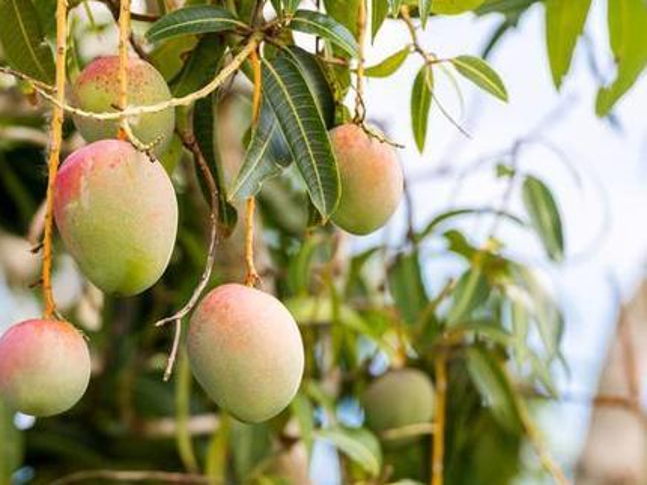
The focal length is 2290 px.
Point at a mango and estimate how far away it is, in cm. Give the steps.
Location: (116, 216)
Edge pixels: (97, 142), (137, 292)
Apparent span = √((137 − 97)² + (292 − 142)²) = 155 px
Real span ≈ 9.7 cm
Distance = focal length × real span ÷ apparent span = 2290 × 9.7 ÷ 155 = 143.3 cm
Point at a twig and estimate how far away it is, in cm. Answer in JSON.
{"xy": [112, 115], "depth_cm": 141.3}
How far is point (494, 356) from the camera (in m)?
2.459
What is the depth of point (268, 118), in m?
1.574
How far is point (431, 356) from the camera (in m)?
2.470
